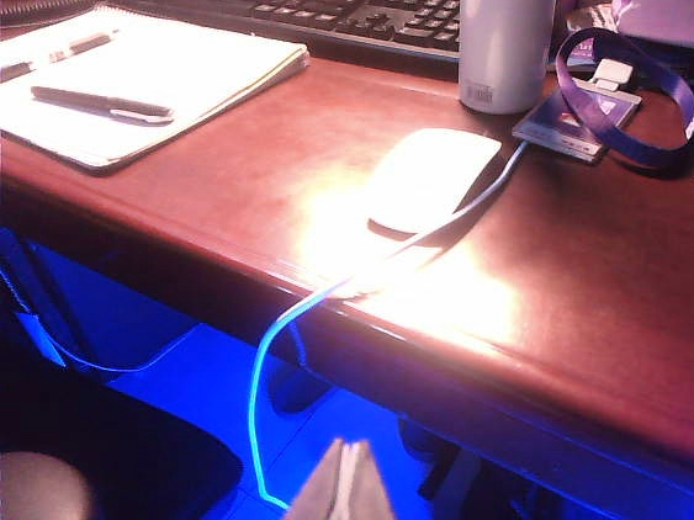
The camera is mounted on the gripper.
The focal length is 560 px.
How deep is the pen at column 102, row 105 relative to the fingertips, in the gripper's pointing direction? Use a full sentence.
The pen at column 102, row 105 lies ahead of the gripper tips, along the gripper axis, by 353 mm.
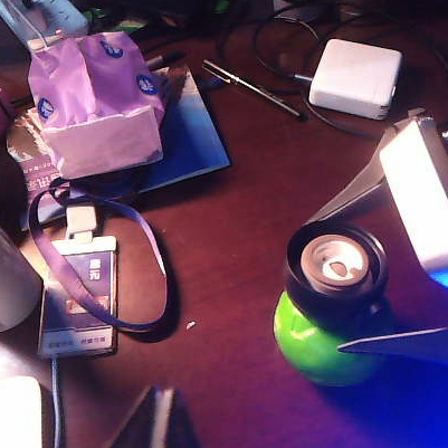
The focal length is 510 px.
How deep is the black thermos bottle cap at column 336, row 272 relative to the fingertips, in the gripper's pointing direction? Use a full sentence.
The black thermos bottle cap at column 336, row 272 lies ahead of the gripper tips, along the gripper axis, by 184 mm.
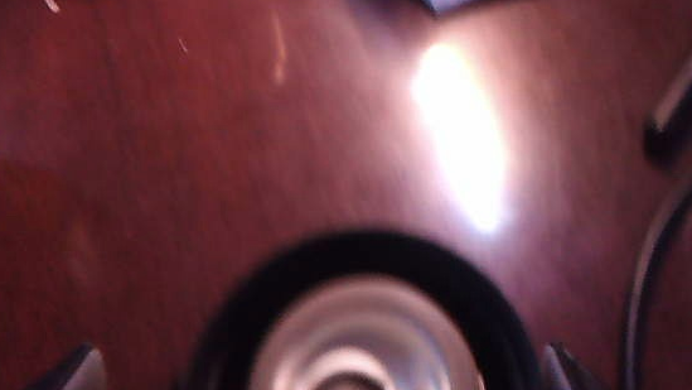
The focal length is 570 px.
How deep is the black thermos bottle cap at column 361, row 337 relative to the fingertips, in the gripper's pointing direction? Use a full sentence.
The black thermos bottle cap at column 361, row 337 lies ahead of the gripper tips, along the gripper axis, by 8 mm.
